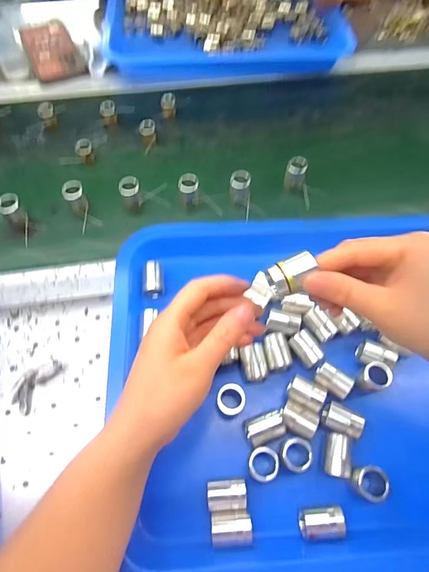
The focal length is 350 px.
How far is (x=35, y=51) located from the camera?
1.777ft

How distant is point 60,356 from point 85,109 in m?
0.37

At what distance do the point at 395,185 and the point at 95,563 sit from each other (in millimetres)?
489

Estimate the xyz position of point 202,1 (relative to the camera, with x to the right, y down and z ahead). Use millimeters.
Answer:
(-22, -499, 609)

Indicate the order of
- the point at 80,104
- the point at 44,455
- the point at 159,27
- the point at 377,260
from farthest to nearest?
the point at 159,27 > the point at 80,104 > the point at 44,455 > the point at 377,260

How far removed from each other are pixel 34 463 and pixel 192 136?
42.2 centimetres

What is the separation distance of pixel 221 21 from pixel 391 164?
36.9cm

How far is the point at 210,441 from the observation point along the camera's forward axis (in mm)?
301

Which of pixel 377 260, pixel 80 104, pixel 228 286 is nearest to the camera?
pixel 377 260

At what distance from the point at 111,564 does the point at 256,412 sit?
0.15 m

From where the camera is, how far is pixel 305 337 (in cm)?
32.3

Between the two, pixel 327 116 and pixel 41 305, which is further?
pixel 327 116

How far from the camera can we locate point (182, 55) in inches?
21.10

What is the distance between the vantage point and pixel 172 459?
0.957 ft

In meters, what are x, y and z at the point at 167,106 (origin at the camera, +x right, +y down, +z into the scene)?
(-0.067, -0.252, 0.490)

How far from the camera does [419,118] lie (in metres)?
0.50

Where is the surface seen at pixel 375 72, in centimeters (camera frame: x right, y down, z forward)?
(25.4, -33.7, 55.0)

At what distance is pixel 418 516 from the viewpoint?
0.31 meters

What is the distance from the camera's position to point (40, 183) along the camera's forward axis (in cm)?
43.8

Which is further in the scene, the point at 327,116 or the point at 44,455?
the point at 327,116

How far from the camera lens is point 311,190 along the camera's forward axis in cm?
43.9

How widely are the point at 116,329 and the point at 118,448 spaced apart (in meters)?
0.13

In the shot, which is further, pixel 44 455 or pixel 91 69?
pixel 91 69
